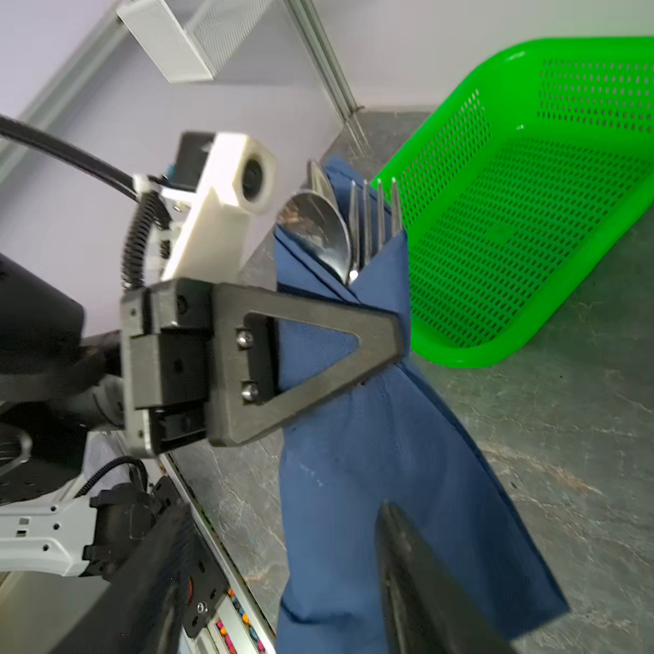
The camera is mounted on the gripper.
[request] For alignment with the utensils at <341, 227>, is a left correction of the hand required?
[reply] no
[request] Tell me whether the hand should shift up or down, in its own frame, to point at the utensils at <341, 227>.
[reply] up
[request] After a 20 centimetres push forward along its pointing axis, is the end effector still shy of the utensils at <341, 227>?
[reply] no
